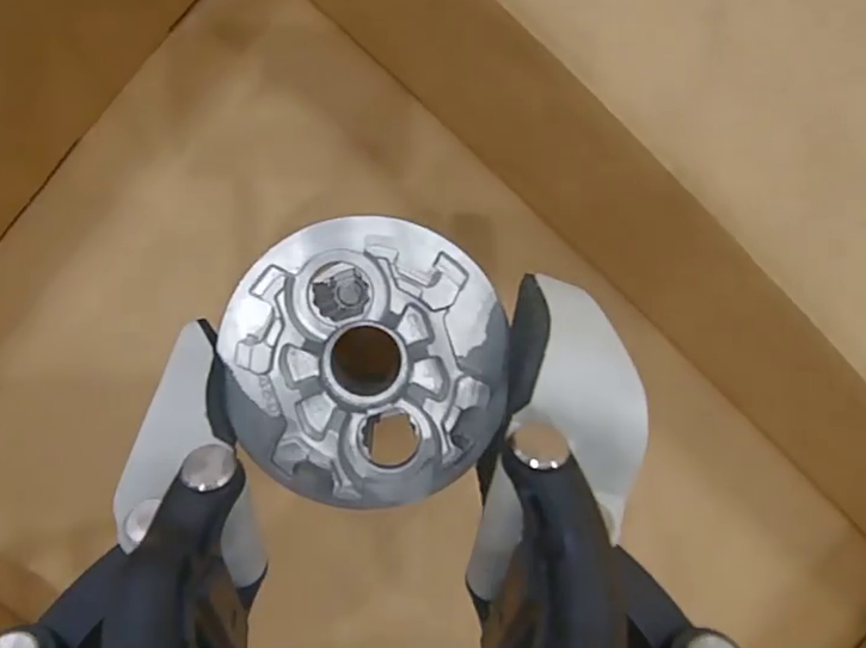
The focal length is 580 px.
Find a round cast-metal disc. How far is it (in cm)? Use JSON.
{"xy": [366, 375], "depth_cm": 11.3}
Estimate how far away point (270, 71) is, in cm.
16.2
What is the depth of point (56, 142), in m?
0.153
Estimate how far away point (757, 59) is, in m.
0.103
